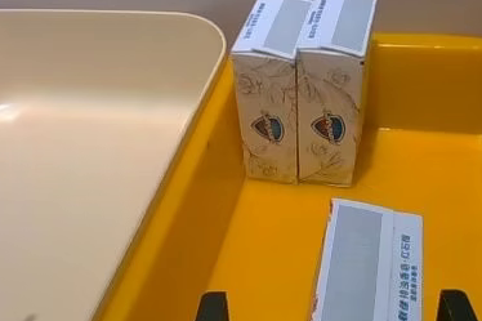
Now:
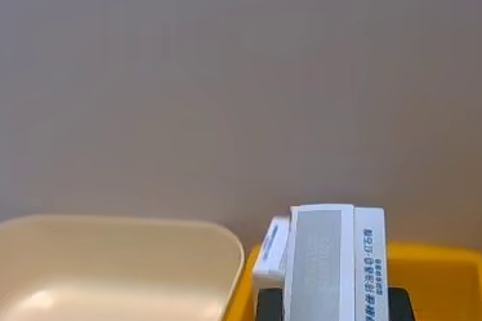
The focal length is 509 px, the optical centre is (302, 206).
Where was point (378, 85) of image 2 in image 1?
out of view
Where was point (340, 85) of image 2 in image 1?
out of view
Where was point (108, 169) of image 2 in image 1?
out of view
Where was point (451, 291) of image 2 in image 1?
[472, 93]
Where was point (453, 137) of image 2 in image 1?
out of view
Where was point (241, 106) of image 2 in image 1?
out of view
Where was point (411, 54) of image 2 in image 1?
out of view
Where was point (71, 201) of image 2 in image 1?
out of view
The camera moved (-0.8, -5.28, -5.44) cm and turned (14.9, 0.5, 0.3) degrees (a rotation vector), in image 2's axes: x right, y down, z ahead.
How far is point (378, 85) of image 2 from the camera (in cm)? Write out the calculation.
Match in image 1: out of view, so can't triangulate
Depth by eye ≈ 32.6 cm
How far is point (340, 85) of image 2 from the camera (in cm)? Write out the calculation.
Match in image 1: out of view, so can't triangulate
Depth by eye ≈ 33.1 cm
